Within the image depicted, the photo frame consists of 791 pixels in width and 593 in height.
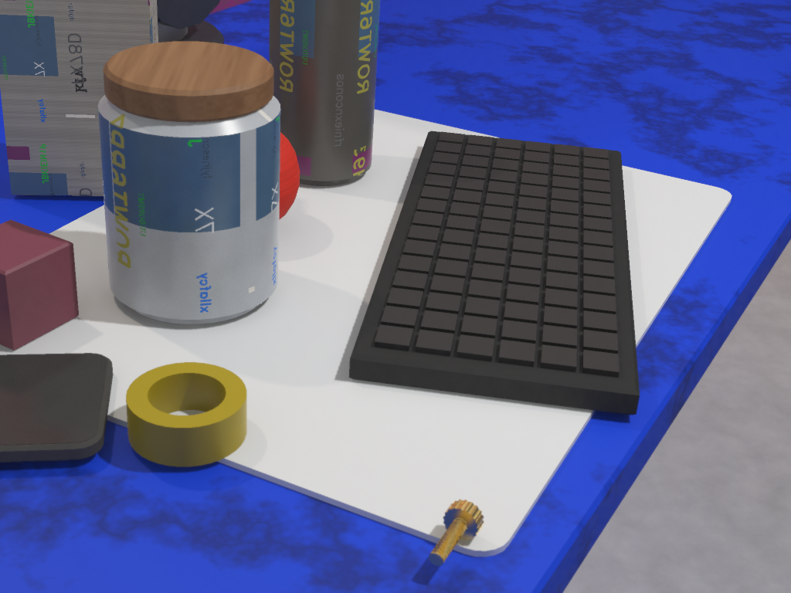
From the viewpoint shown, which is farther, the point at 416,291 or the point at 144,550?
the point at 416,291

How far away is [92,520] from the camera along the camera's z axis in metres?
0.441

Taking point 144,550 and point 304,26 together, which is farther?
point 304,26

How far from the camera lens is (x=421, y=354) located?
0.530 m

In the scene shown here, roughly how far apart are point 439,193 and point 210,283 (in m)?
0.183

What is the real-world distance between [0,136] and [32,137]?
4.68 inches

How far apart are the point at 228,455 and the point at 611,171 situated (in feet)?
1.200

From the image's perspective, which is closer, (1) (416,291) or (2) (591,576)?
(1) (416,291)

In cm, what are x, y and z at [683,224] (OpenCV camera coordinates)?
(17.5, -4.4, 70.9)

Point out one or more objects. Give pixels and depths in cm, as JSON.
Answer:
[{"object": "jar", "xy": [191, 180], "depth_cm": 52.6}, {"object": "keyboard", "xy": [507, 278], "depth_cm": 60.1}]

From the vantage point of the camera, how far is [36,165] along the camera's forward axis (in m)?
0.680

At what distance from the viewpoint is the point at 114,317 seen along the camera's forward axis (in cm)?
56.9

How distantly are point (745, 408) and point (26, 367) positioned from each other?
165.4 cm

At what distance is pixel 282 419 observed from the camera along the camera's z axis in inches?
19.75

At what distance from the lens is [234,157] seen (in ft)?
1.735

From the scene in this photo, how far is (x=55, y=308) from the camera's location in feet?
1.808

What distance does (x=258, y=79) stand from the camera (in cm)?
53.1

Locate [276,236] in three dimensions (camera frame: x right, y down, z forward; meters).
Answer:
(-0.059, -0.030, 0.578)
